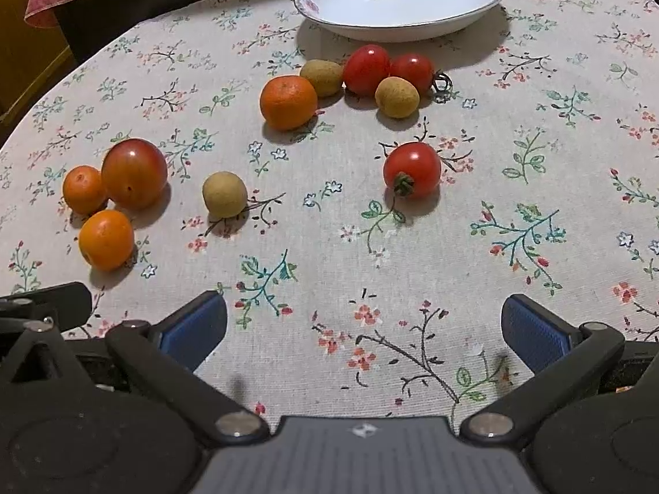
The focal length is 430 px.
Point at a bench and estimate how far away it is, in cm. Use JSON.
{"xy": [618, 142], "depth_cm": 22.5}
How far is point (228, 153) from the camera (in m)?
0.265
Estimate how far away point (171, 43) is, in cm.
39.1
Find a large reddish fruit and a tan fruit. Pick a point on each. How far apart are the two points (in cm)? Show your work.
Large reddish fruit: pixel (135, 172), depth ~ 22.0 cm
Tan fruit: pixel (225, 194), depth ~ 21.7 cm
Difference across the image ~ 6.0 cm
Depth difference = 22.0 - 21.7 = 0.3 cm
Distance = sqrt(difference across the image**2 + depth difference**2) = sqrt(6.0**2 + 0.3**2) = 6.0 cm
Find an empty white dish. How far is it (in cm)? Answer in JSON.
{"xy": [475, 13], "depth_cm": 27.7}
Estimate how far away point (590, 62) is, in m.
0.278
